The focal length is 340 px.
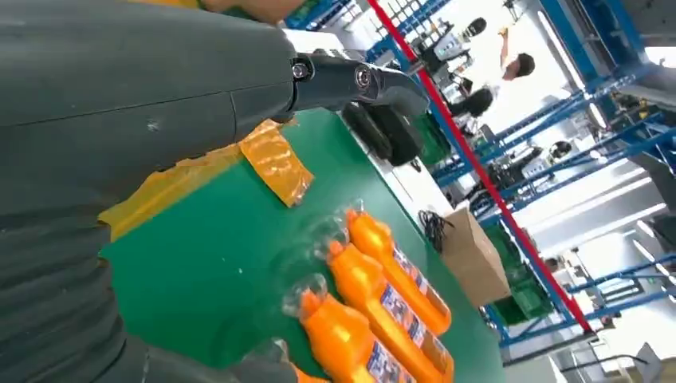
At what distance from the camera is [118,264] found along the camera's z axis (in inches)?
11.30

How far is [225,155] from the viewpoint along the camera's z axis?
480mm

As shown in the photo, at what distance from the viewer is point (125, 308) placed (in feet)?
0.897

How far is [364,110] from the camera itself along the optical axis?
934 mm
